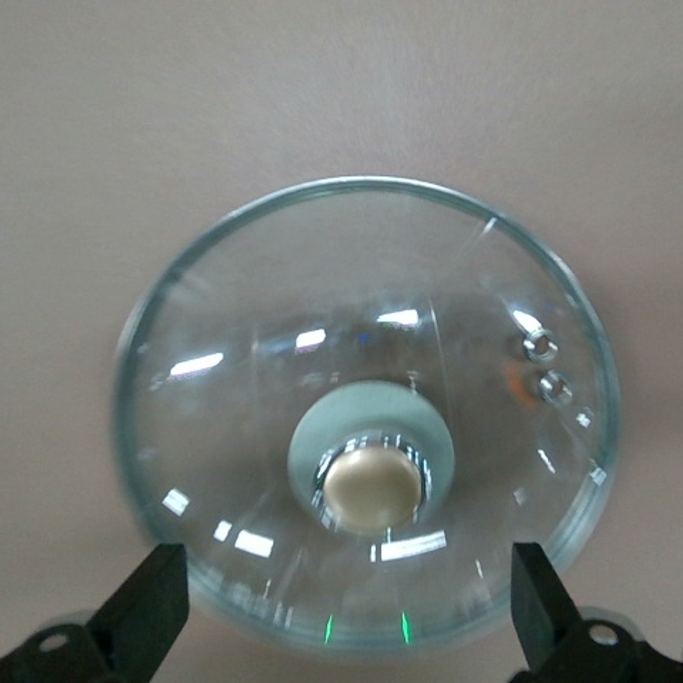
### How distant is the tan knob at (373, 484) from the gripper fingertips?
Approximately 44 mm.

